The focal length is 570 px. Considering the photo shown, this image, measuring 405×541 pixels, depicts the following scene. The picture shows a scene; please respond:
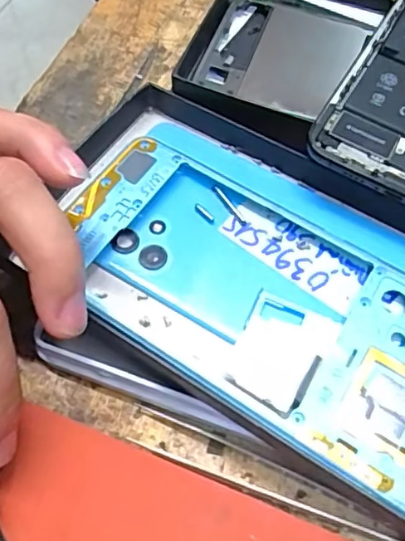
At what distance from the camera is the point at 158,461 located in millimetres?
194

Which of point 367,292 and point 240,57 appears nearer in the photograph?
point 367,292

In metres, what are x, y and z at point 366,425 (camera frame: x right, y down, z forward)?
(0.050, 0.047, 0.178)

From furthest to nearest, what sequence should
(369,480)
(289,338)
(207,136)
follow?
(207,136) > (289,338) > (369,480)

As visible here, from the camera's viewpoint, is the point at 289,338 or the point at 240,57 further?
the point at 240,57

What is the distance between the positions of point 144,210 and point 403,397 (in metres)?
0.113

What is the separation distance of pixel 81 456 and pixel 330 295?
0.326 feet

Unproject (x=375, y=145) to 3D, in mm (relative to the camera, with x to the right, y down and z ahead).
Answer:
(64, -47, 206)

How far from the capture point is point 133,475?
0.629 ft

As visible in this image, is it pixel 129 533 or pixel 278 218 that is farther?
pixel 278 218

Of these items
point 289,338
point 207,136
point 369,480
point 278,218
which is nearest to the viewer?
point 369,480

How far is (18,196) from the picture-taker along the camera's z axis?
16.0 centimetres

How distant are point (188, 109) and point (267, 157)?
4.0cm

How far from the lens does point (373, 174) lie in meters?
0.201

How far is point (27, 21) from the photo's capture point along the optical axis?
1318 millimetres

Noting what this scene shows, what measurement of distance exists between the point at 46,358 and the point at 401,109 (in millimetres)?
161

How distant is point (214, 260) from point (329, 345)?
0.051 meters

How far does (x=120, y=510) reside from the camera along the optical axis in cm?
18.7

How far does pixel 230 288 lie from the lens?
0.675ft

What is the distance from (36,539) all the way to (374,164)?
0.166m

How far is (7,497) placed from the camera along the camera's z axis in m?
0.189

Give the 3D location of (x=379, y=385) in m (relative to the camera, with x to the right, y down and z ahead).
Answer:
(0.056, 0.036, 0.182)

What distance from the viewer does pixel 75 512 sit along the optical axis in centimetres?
18.7
